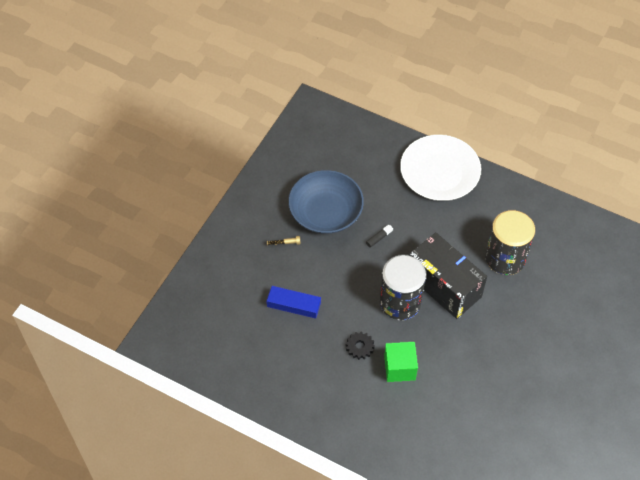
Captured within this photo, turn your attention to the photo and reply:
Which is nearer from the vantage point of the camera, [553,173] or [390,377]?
[390,377]

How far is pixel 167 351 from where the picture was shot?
6.412 feet

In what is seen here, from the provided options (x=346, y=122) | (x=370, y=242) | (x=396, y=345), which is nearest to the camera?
(x=396, y=345)

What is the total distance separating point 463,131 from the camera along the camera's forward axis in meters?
3.348

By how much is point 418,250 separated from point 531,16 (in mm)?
1848

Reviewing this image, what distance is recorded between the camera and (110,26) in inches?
140.33

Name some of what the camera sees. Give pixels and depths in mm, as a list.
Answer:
- block (293, 302): 1979 mm
- box (449, 275): 1948 mm

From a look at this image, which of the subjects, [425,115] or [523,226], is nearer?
[523,226]

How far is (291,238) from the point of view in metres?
2.064

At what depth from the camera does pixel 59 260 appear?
3.107 m

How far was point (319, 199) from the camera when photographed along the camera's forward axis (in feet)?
6.952

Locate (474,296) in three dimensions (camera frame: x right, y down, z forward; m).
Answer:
(0.273, 0.100, 1.973)

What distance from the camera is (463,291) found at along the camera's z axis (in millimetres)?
1931

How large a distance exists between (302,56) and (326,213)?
1.495 m

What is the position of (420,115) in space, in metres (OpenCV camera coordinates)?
(0.304, -0.376, 3.379)

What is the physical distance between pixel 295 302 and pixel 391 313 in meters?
0.171

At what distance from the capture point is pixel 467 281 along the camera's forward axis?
1941 mm

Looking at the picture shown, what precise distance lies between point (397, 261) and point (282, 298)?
219mm
